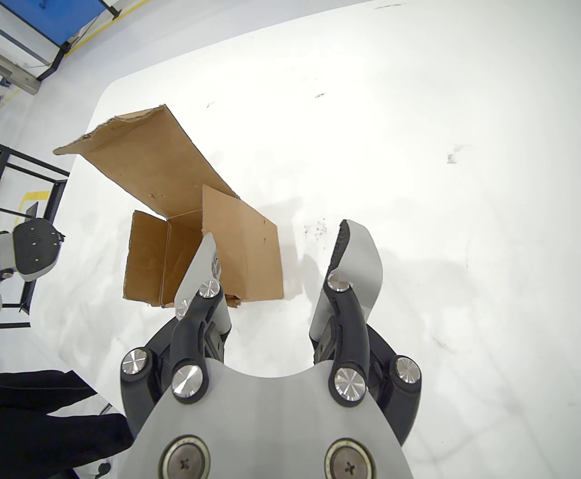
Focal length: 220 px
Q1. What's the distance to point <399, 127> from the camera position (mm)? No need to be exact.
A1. 210 millimeters

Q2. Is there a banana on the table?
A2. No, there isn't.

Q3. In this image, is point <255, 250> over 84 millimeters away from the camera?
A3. yep

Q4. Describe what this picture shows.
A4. A two-fingered gripper is held over a white table beside a brown cardboard box with its flaps up.

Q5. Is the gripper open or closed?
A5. The gripper is open.

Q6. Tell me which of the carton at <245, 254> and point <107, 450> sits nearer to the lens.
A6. the carton at <245, 254>

